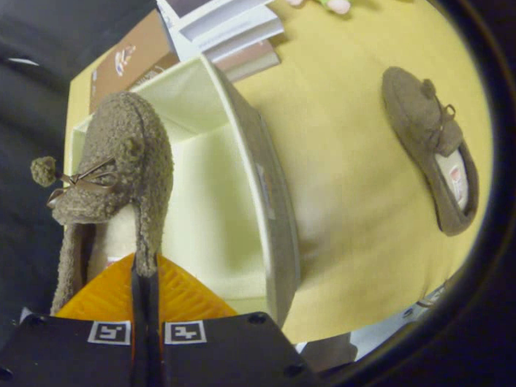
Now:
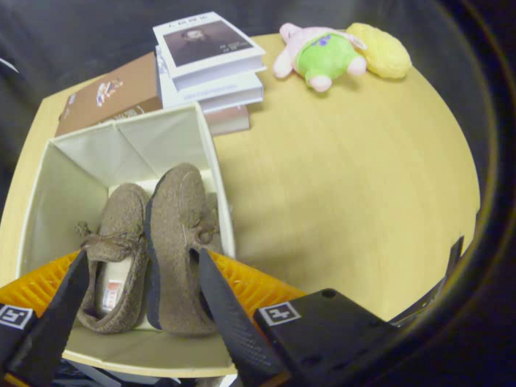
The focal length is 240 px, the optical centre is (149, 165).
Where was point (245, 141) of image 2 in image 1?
[278, 76]
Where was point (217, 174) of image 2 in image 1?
[237, 125]
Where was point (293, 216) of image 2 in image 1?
[347, 156]
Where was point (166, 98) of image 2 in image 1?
[181, 52]
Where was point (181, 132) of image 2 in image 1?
[197, 86]
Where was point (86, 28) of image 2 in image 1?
[84, 5]
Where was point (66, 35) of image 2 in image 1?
[67, 18]
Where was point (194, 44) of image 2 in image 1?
out of view
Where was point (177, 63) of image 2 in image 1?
[180, 15]
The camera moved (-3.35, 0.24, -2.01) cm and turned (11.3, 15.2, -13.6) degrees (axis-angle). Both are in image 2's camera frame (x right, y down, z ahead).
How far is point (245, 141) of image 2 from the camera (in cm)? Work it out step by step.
Match in image 1: (278, 76)
Lens distortion: too large to triangulate
Estimated depth: about 38.0 cm
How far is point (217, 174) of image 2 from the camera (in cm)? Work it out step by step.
Match in image 1: (237, 125)
Lens distortion: too large to triangulate
Estimated depth: about 17.8 cm
